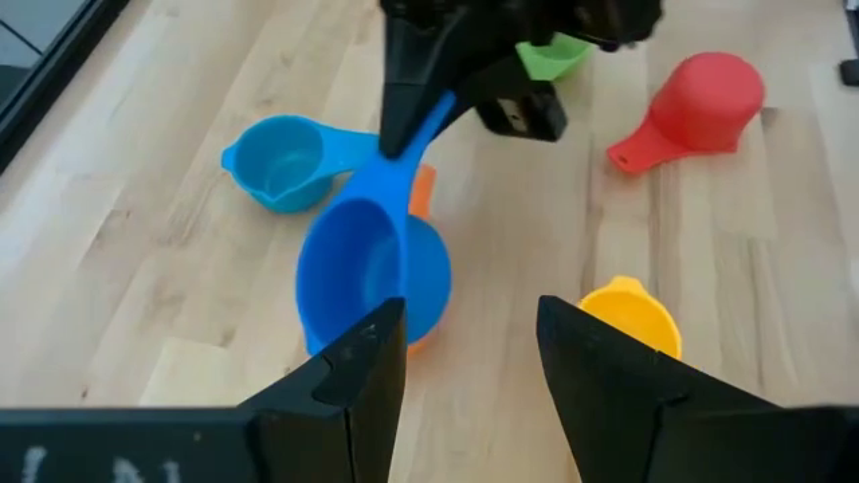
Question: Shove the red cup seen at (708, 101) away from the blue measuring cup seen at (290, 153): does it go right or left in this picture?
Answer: Right

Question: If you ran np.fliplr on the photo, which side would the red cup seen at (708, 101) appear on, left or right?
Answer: Left

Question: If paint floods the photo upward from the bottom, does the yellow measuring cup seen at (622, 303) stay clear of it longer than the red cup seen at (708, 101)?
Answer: No

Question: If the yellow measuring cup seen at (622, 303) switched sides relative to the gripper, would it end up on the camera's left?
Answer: Yes

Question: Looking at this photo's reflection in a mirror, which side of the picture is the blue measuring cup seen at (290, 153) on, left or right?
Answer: Right

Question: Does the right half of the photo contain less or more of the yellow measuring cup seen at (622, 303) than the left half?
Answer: More

